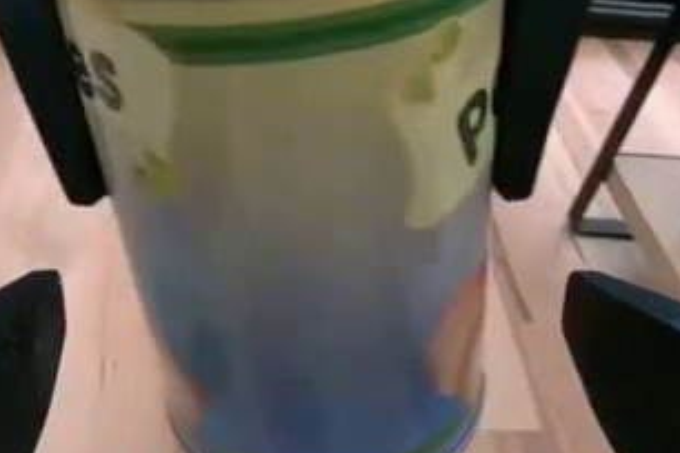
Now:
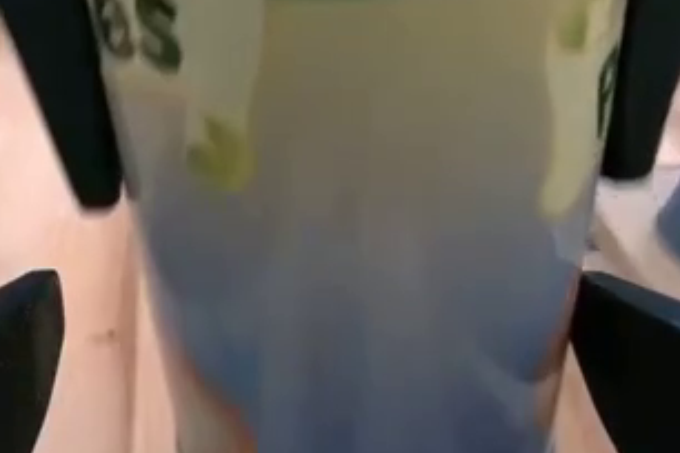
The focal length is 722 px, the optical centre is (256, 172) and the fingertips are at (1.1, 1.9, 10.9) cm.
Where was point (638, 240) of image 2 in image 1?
[677, 235]
